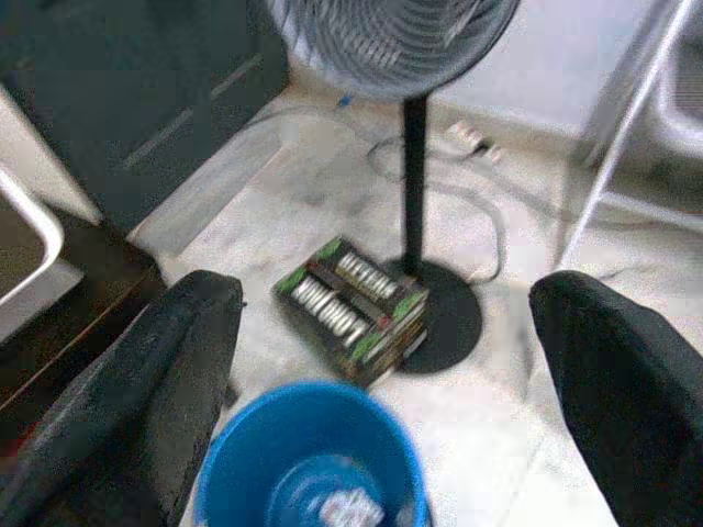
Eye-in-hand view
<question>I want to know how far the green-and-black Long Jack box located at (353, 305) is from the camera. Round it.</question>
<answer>about 30 in</answer>
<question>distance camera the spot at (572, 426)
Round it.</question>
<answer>about 3 in</answer>
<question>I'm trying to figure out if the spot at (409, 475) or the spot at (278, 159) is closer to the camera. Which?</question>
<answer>the spot at (409, 475)</answer>
